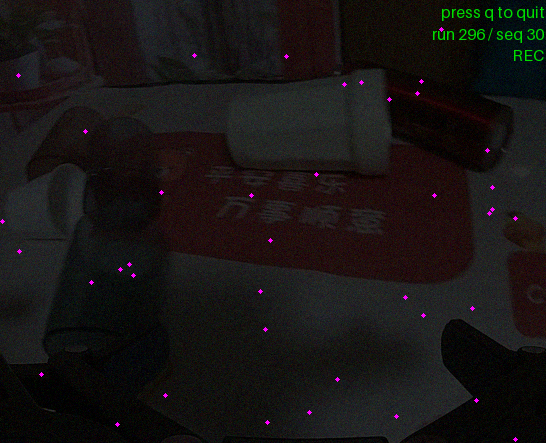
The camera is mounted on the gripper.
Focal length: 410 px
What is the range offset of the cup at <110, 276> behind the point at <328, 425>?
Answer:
0.039 meters
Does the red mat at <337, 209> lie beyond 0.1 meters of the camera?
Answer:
Yep
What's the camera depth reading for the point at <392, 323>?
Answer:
0.241 meters
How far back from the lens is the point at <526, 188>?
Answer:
0.318 meters
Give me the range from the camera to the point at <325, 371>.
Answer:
0.223 meters
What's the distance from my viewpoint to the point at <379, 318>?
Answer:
0.245 meters
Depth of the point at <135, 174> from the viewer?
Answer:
0.310 meters
